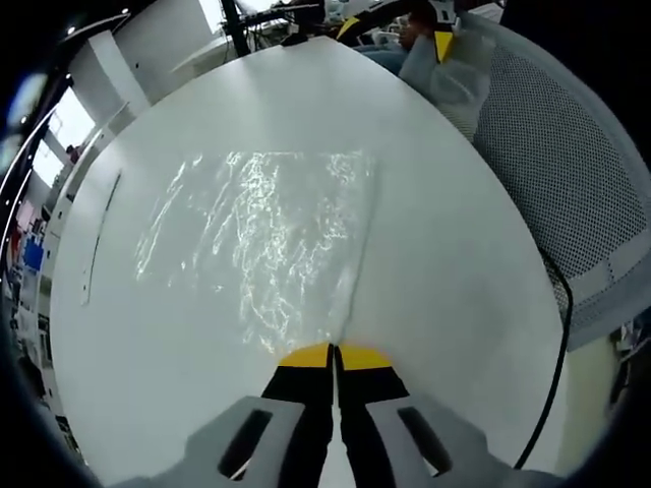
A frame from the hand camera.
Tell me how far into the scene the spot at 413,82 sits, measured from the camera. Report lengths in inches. Roughly 9.8 in from the viewpoint.
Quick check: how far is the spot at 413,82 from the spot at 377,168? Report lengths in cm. I get 21.5 cm.
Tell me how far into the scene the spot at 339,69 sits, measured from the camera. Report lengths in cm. Estimated at 28.8 cm.
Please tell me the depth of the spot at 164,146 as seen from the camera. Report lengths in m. Its depth is about 0.264 m.
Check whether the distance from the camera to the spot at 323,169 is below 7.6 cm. no
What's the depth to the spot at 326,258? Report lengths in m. The depth is 0.149 m.
